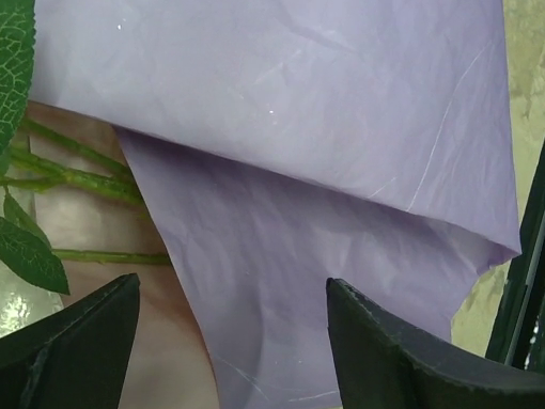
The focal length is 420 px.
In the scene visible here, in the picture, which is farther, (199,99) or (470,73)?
(470,73)

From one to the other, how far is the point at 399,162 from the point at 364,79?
0.039 meters

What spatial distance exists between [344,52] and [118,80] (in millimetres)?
88

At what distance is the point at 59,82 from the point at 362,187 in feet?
0.391

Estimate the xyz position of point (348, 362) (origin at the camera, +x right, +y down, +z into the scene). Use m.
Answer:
(0.021, 0.044, 0.115)

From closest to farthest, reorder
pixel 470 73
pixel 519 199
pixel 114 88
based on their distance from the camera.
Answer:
pixel 114 88
pixel 470 73
pixel 519 199

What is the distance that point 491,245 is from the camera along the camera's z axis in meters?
0.247

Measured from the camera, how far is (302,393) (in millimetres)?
182

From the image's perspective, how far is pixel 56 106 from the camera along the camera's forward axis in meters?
0.130

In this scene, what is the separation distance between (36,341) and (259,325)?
0.341 ft

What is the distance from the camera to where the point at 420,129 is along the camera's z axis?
0.620ft

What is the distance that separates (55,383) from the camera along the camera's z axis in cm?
8.1

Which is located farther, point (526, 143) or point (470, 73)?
point (526, 143)

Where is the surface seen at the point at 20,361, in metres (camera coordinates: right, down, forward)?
(-0.046, 0.029, 0.073)

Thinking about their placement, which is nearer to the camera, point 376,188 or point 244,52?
point 244,52

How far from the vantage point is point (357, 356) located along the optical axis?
4.16 inches

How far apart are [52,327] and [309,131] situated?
4.38 inches

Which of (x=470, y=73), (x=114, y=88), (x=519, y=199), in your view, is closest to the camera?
(x=114, y=88)

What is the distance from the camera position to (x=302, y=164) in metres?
0.163

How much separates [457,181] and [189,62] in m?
0.137

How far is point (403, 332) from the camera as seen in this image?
0.093 meters

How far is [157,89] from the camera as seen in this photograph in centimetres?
14.2

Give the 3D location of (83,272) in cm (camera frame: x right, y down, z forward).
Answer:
(-9.2, 3.3, 19.7)
